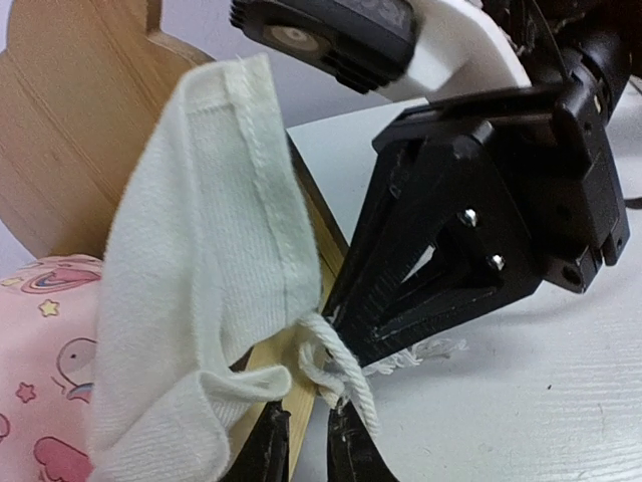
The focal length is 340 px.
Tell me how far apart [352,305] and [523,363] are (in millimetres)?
123

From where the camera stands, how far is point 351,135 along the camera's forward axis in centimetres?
44.1

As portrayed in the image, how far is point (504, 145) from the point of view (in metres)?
0.092

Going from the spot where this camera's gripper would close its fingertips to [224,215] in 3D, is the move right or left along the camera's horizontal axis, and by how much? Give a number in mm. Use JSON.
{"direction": "left", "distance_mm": 23}

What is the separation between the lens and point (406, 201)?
0.103 meters

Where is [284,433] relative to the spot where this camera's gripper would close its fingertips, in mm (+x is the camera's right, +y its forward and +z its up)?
(-6, -14, 1)

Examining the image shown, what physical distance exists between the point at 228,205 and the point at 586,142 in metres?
0.103

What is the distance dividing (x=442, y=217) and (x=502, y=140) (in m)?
0.031

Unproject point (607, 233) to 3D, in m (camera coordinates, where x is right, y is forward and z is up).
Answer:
(0.100, 0.086, 0.001)

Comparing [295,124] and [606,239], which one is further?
[295,124]

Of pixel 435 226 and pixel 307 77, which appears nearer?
pixel 435 226

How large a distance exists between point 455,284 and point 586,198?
0.059 meters

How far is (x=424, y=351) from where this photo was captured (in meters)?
0.192

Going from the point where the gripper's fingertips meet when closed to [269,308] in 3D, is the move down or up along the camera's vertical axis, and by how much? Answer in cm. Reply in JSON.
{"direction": "up", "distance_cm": 3.1}

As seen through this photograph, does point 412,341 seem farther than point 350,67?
Yes

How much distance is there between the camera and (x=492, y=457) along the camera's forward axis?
0.130m

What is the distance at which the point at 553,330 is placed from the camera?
0.161m

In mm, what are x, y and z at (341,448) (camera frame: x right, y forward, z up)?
(7, 68, -48)

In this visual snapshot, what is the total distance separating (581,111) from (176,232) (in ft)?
0.380

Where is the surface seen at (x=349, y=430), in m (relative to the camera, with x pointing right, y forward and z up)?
(0.009, 0.073, -0.047)

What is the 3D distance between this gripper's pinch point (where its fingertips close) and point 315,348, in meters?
0.025

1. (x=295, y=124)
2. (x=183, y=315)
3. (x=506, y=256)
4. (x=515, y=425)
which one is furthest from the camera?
(x=295, y=124)

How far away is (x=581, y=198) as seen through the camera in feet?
0.264

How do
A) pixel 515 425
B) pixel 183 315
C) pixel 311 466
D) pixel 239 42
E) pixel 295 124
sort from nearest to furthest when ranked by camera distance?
pixel 183 315, pixel 515 425, pixel 311 466, pixel 239 42, pixel 295 124

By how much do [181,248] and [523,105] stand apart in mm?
107

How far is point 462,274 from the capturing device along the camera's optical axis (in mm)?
122

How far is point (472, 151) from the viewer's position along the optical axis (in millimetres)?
91
